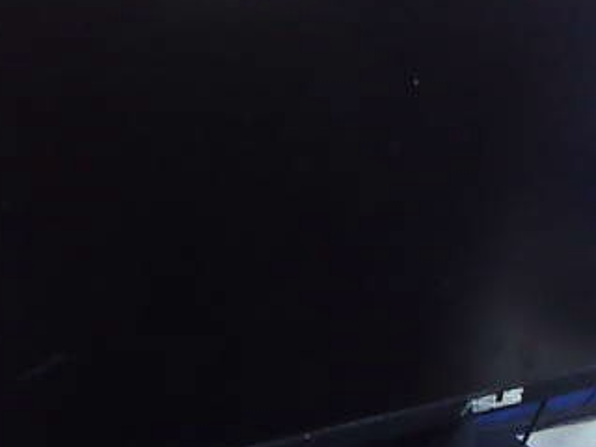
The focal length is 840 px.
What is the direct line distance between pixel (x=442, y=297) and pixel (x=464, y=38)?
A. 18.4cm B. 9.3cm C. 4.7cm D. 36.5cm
B

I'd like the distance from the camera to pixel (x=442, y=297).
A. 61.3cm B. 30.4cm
B

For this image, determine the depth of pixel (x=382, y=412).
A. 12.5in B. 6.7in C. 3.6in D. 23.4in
A

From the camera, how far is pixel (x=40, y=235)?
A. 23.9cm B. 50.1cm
A

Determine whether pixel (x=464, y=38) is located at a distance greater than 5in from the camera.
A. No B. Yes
B

